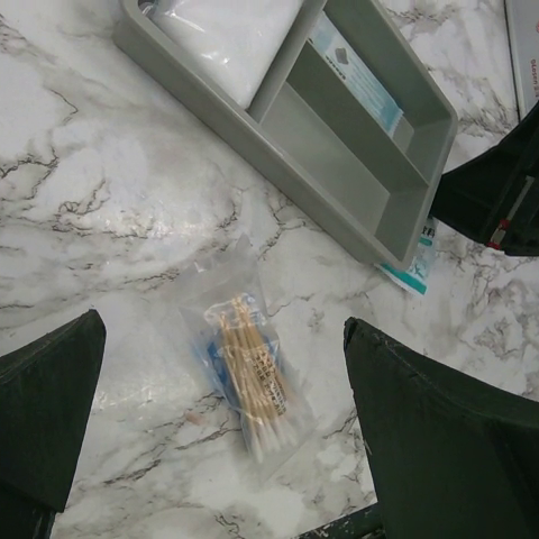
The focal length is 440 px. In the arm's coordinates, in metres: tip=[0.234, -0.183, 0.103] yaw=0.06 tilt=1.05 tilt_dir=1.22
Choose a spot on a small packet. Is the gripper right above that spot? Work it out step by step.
Small packet: pixel (224, 311)
Going straight down, the gripper lands at: (123, 319)
Offset right in the image ≈ 0.059 m
Offset up in the image ≈ 0.002 m
Image right, in the arm's axes = (cos(yaw), sin(yaw)) = (cos(0.06), sin(0.06)) = (0.998, 0.060)
Image up, in the arm's axes = (-sin(yaw), cos(yaw)) = (-0.060, 0.998)
Move = offset right × image right + offset up × image up = 0.059 × (0.998, 0.060) + 0.002 × (-0.060, 0.998) = (0.059, 0.006) m
Target = tip + move = (0.234, -0.183) + (0.059, 0.006) = (0.293, -0.177) m
Distance to move = √(0.059² + 0.006²) = 0.059 m
Lined up (within 0.02 m)? 0.059 ≥ 0.02, so no
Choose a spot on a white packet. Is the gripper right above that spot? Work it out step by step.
White packet: pixel (233, 38)
Going straight down, the gripper lands at: (123, 319)
Offset right in the image ≈ 0.044 m
Offset up in the image ≈ 0.144 m
Image right, in the arm's axes = (cos(yaw), sin(yaw)) = (cos(0.06), sin(0.06)) = (0.998, 0.060)
Image up, in the arm's axes = (-sin(yaw), cos(yaw)) = (-0.060, 0.998)
Move = offset right × image right + offset up × image up = 0.044 × (0.998, 0.060) + 0.144 × (-0.060, 0.998) = (0.035, 0.146) m
Target = tip + move = (0.234, -0.183) + (0.035, 0.146) = (0.269, -0.037) m
Distance to move = √(0.035² + 0.146²) = 0.150 m
Lined up (within 0.02 m)? 0.150 ≥ 0.02, so no
